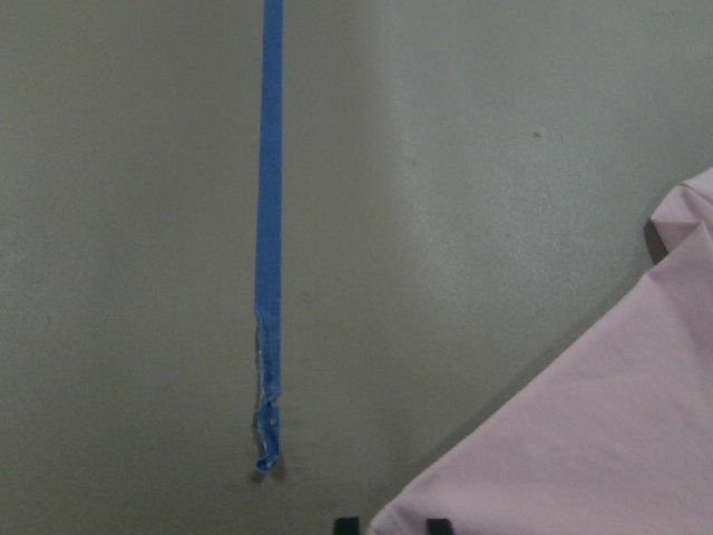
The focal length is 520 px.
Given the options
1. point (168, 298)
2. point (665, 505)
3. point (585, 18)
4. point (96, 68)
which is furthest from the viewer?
point (585, 18)

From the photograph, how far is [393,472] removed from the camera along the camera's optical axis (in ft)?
0.564

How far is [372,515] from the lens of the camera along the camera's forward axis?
16.6 cm

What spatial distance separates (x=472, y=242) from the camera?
0.697 ft

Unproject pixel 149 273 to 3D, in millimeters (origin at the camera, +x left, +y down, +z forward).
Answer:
(81, 1, 203)

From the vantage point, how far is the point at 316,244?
0.690ft

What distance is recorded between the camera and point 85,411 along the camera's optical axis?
7.06 inches

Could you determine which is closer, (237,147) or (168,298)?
(168,298)

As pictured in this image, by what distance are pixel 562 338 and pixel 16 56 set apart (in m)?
0.287

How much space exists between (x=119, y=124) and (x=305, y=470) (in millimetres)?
175

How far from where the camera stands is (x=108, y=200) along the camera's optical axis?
0.718ft

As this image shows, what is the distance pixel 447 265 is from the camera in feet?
0.679

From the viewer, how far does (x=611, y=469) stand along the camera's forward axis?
0.173 meters

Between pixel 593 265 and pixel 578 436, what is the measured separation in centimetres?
6.9

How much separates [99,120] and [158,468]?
15.9cm

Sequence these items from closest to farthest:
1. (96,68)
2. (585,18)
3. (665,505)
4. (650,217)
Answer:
(665,505), (650,217), (96,68), (585,18)

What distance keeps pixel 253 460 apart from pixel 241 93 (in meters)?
0.167

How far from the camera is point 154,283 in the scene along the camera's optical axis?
0.201m

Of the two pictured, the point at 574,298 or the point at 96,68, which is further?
the point at 96,68

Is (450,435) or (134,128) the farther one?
(134,128)

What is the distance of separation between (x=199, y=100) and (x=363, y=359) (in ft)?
0.482

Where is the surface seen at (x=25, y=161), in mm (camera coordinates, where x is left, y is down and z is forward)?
(147, -48, 228)

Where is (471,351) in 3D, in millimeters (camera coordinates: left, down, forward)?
(-42, 30, 191)
